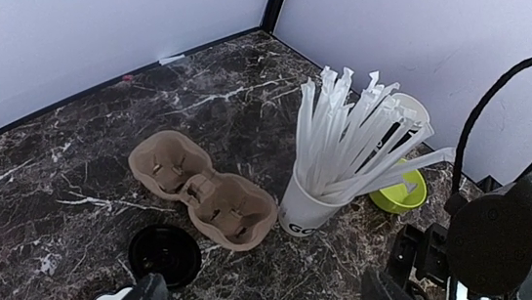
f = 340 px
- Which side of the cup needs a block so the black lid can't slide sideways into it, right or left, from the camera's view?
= left
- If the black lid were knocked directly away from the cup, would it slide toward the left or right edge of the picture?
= left
